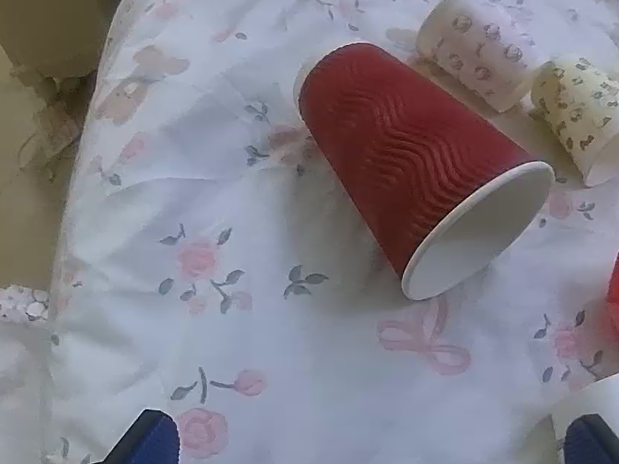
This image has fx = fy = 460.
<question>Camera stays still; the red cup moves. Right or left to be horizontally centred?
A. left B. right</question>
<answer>A</answer>
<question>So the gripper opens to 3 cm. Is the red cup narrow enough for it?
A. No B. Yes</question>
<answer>A</answer>
